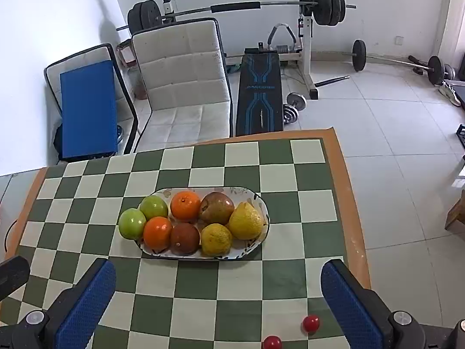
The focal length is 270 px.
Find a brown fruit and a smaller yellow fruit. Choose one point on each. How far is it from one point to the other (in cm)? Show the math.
Brown fruit: at (215, 208), depth ≈ 48.1 cm
Smaller yellow fruit: at (215, 237), depth ≈ 44.9 cm
Offset in the image plane ≈ 4.8 cm
Depth offset = 48.1 − 44.9 = 3.2 cm
Straight-line distance = √(offset in the image plane² + depth offset²) = √(4.8² + 3.2²) = 5.8 cm
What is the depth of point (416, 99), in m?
1.707
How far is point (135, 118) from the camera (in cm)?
132.1
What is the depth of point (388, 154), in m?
1.439
